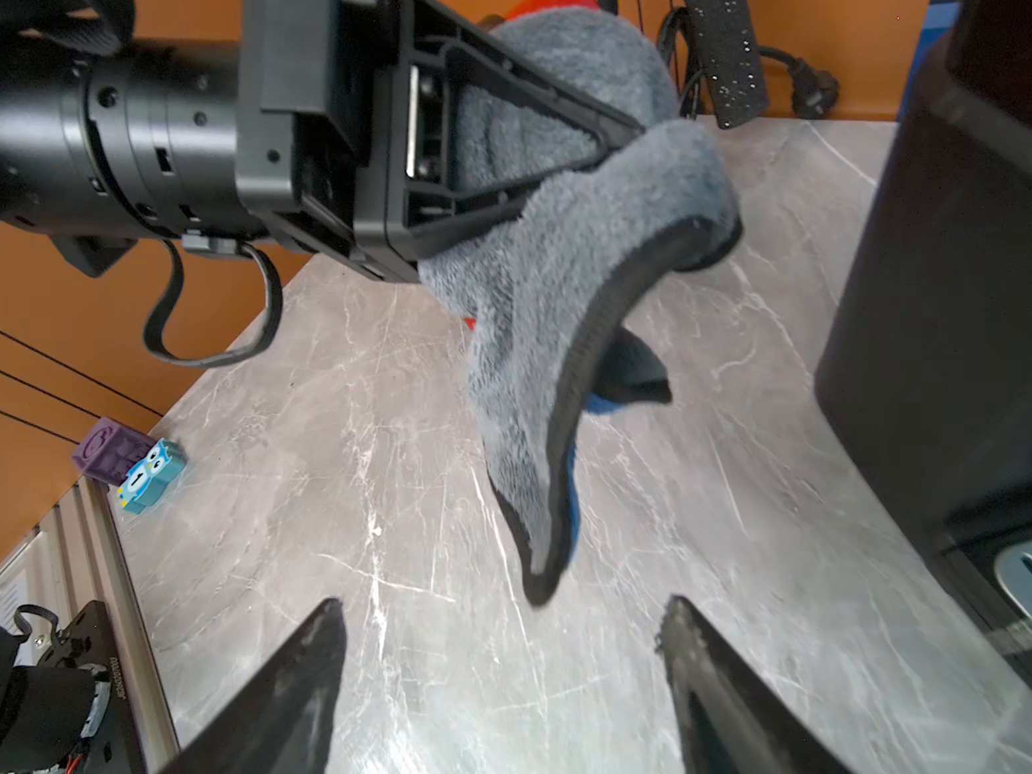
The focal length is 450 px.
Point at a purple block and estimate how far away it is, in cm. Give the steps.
Position in the image: (113, 449)
Edge pixels: (88, 434), (131, 467)
Size in pixels = sqrt((131 - 88)^2 + (467 - 434)^2) = 54 px
Real size ≈ 6.0 cm
Distance from the camera = focal length * real size / size in pixels = 450 * 6.0 / 54 = 50.0 cm
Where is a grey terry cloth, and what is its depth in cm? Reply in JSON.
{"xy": [550, 280], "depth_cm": 11.1}
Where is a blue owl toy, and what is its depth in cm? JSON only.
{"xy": [148, 477], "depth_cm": 49.8}
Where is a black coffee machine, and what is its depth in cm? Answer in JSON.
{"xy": [984, 380], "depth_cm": 15.3}
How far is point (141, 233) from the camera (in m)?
0.150
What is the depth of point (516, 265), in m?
0.121
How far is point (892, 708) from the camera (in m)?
0.206
